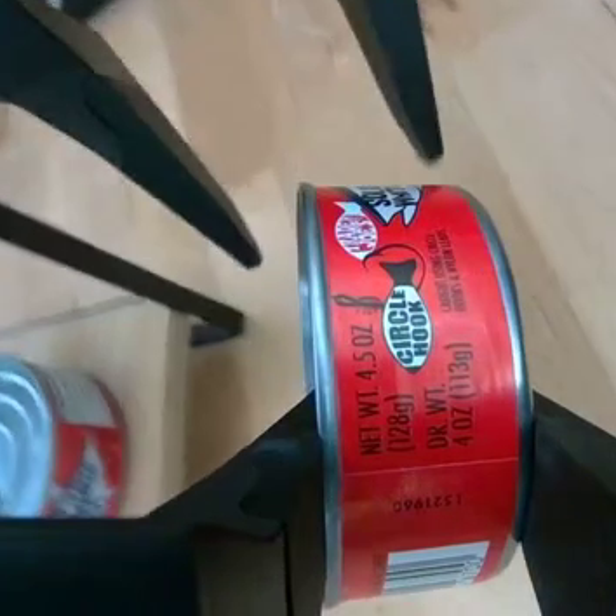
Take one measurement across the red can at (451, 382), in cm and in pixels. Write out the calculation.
Real span ≈ 3.1 cm
Edge pixels: (316, 395), (526, 375)
Span in the image = √((526 - 316)² + (395 - 375)²) = 211 px
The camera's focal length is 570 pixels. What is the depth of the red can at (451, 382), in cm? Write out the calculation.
Depth = focal length · real span / span in the image = 570 · 3.1 / 211 = 8.4 cm
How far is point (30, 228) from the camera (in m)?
0.169
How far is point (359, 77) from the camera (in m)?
0.271
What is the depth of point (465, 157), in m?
0.235
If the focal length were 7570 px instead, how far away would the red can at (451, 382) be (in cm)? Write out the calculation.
Depth = focal length · real span / span in the image = 7570 · 3.1 / 211 = 111.2 cm
